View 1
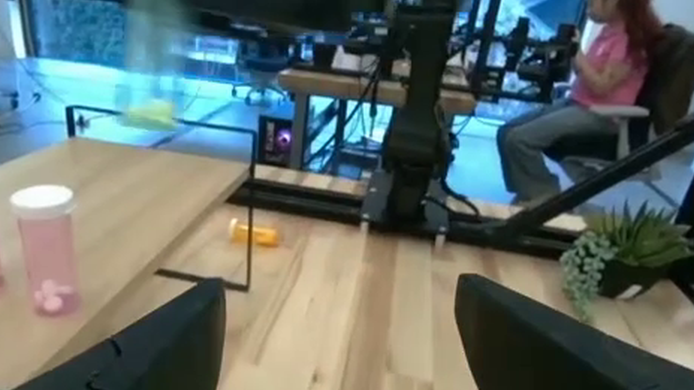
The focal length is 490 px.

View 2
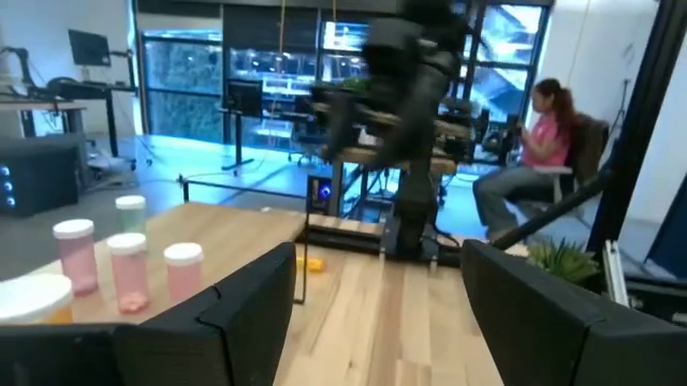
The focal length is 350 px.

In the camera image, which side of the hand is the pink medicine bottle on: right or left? Left.
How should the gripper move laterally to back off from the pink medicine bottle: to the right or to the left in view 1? Right.
